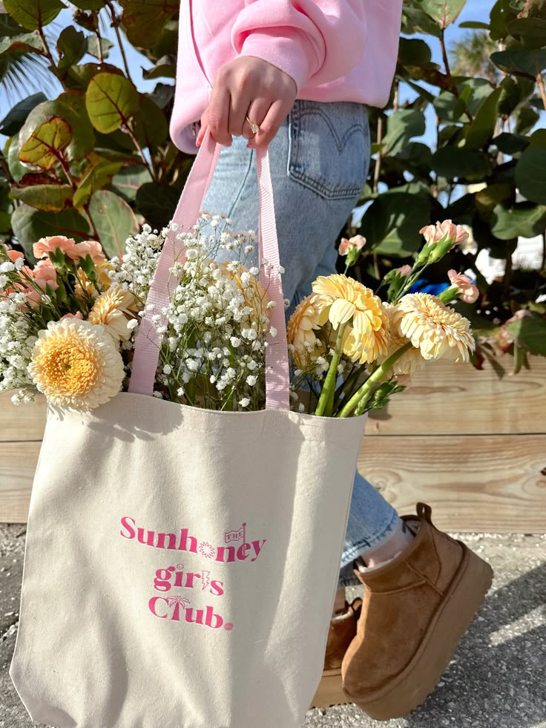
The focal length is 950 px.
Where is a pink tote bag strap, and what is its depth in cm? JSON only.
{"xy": [170, 281], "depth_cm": 95.0}
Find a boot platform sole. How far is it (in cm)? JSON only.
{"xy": [433, 643], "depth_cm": 118.7}
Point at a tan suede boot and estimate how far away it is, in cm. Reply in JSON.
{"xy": [412, 620], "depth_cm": 118.2}
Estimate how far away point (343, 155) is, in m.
1.093
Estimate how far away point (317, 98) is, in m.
1.071
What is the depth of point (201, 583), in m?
0.985
